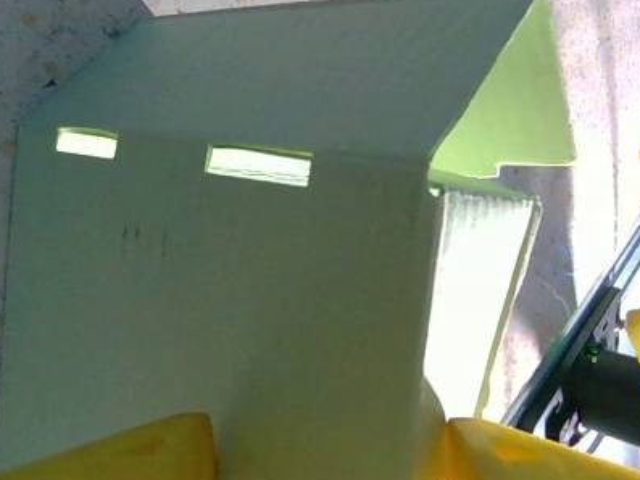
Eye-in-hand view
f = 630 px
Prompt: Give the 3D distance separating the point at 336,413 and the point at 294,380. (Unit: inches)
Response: ~0.3 in

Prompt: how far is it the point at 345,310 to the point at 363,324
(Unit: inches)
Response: ~0.1 in

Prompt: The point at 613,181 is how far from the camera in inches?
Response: ~19.8 in

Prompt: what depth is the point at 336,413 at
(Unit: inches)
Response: ~3.2 in

